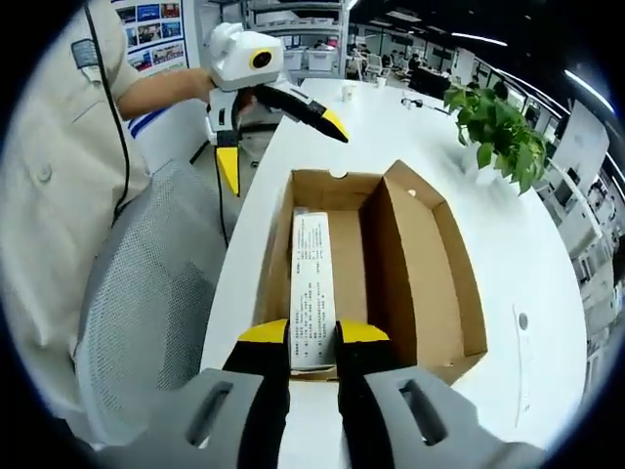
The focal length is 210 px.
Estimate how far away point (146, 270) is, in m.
0.212
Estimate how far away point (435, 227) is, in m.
0.339
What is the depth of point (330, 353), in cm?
10.0
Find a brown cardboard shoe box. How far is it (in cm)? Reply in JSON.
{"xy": [404, 280], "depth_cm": 21.6}
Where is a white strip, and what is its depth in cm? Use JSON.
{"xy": [313, 317], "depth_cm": 11.5}
